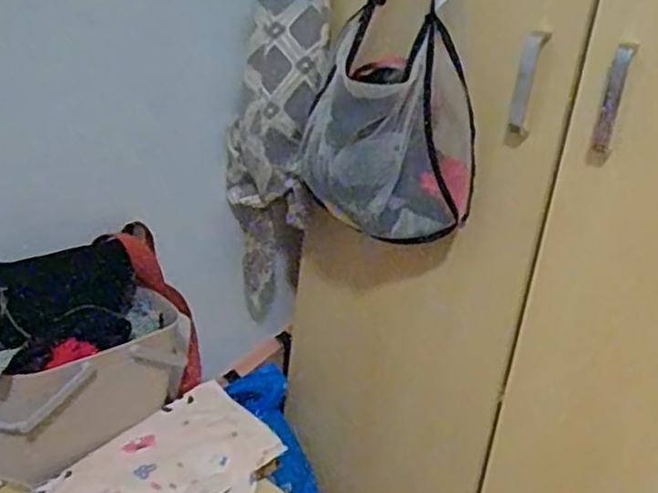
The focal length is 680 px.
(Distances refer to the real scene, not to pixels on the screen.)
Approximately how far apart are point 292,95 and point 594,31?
43.8cm

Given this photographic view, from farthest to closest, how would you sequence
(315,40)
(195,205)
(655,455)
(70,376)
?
(195,205)
(315,40)
(655,455)
(70,376)

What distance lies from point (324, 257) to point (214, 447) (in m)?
0.384

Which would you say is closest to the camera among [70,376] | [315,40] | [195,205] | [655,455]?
[70,376]

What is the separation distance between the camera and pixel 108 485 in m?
0.847

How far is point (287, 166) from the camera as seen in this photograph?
1081 millimetres

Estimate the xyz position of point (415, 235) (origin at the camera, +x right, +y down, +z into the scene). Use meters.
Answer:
(0.119, -0.016, 0.944)

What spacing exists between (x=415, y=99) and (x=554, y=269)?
0.962 ft

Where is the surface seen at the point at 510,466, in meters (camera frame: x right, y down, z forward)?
(0.272, 0.330, 1.049)

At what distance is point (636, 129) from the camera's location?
80.5cm

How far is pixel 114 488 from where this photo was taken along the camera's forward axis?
2.762 feet

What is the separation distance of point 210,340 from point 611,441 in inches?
27.80

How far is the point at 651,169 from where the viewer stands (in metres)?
0.818

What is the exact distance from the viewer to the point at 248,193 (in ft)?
3.747

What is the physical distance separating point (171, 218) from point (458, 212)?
52.3 cm

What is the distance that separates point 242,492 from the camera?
881 millimetres

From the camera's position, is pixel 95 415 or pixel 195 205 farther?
pixel 195 205

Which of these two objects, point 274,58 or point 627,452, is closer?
point 627,452

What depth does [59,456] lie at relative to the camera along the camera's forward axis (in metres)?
0.867

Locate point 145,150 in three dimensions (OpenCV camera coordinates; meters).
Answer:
(-0.301, -0.159, 1.107)

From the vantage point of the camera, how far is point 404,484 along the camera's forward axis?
4.078ft

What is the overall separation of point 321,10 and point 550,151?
412mm
